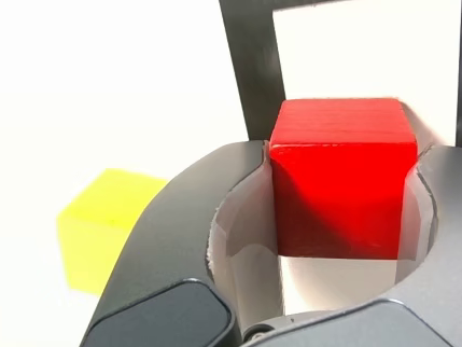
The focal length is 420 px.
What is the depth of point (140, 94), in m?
0.170
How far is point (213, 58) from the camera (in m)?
0.157
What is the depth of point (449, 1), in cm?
13.4
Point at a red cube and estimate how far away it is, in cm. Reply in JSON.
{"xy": [344, 153], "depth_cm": 11.0}
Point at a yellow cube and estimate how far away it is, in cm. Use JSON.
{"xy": [95, 225], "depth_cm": 15.9}
